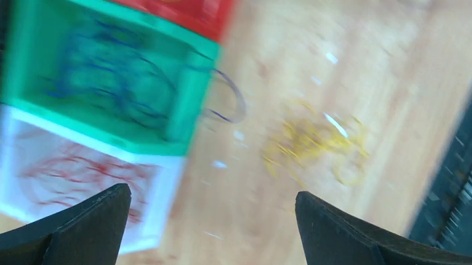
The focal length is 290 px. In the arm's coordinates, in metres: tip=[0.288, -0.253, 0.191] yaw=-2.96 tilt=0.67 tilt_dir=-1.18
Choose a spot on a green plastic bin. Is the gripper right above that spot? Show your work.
Green plastic bin: pixel (190, 54)
Spot straight below the gripper: (240, 138)
Gap right in the image ≈ -0.047 m
Gap up in the image ≈ 0.087 m
Image right, in the arm's axes = (cos(yaw), sin(yaw)) = (cos(-2.96), sin(-2.96)) = (-0.984, -0.181)
Image up, in the arm's axes = (-sin(yaw), cos(yaw)) = (0.181, -0.984)
Move = gap right × image right + gap up × image up = -0.047 × (-0.984, -0.181) + 0.087 × (0.181, -0.984) = (0.062, -0.077) m
New position = tip + move = (0.288, -0.253) + (0.062, -0.077) = (0.350, -0.330) m
Distance to move = √(0.062² + (-0.077)²) = 0.099 m
Lined up (within 0.02 m)? 0.099 ≥ 0.02, so no
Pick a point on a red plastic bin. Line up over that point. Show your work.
Red plastic bin: pixel (200, 12)
Spot straight below the gripper: (240, 138)
Gap right in the image ≈ -0.035 m
Gap up in the image ≈ 0.121 m
Image right, in the arm's axes = (cos(yaw), sin(yaw)) = (cos(-2.96), sin(-2.96)) = (-0.984, -0.181)
Image up, in the arm's axes = (-sin(yaw), cos(yaw)) = (0.181, -0.984)
Move = gap right × image right + gap up × image up = -0.035 × (-0.984, -0.181) + 0.121 × (0.181, -0.984) = (0.056, -0.113) m
New position = tip + move = (0.288, -0.253) + (0.056, -0.113) = (0.344, -0.366) m
Distance to move = √(0.056² + (-0.113)²) = 0.126 m
Lined up to begin with (within 0.02 m)? 0.126 ≥ 0.02, so no
